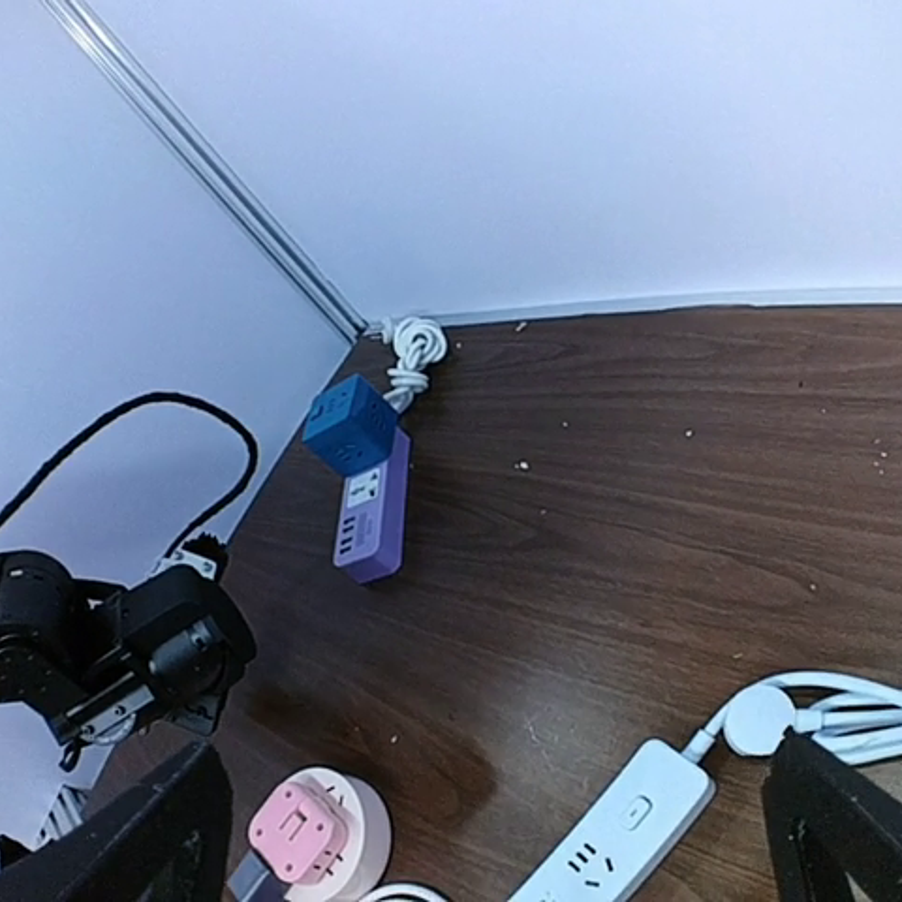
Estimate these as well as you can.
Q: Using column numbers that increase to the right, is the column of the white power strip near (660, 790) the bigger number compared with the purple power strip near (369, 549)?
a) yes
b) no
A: a
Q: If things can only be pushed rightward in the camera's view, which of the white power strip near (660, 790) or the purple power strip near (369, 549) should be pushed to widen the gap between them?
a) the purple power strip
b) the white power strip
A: b
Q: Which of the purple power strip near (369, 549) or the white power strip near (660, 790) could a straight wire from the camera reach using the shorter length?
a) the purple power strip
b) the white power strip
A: b
